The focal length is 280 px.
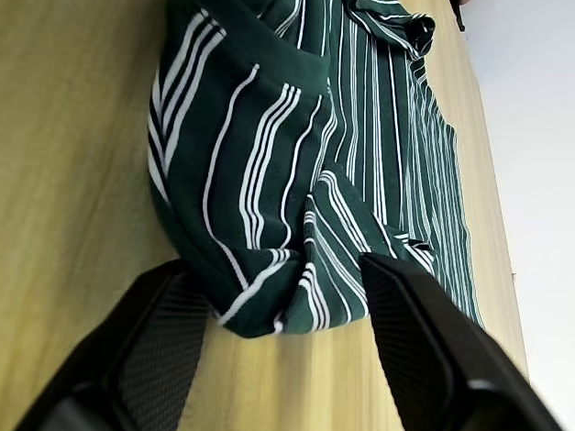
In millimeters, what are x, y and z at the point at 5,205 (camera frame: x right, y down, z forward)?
(-72, -2, 70)

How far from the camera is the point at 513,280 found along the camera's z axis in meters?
0.634

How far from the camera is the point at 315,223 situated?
0.126 m

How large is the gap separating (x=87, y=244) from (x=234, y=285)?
0.145 feet

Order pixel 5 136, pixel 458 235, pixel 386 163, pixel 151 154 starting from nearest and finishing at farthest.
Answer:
pixel 5 136, pixel 151 154, pixel 386 163, pixel 458 235

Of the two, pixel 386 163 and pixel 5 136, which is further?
pixel 386 163

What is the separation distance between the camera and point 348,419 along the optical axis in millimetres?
142

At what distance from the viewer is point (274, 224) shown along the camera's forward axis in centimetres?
11.1

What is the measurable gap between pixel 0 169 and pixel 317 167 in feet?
0.376

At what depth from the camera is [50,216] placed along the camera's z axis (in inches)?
3.02

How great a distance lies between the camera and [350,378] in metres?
0.151

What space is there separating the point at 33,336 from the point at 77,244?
25 millimetres

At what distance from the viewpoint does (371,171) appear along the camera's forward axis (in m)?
0.207

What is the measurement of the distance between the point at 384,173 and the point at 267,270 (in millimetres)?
165

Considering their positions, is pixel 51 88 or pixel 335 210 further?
pixel 335 210

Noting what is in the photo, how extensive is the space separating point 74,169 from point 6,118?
0.019m

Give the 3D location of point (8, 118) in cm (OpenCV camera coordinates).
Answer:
(-7.4, -2.6, 7.5)

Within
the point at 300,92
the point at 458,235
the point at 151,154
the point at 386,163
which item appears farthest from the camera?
the point at 458,235

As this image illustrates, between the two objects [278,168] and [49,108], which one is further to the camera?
[278,168]

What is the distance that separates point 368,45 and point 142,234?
0.248m

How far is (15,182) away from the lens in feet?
0.240

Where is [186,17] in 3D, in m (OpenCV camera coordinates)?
(-0.037, -0.073, 0.108)

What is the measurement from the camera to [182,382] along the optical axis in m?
0.071
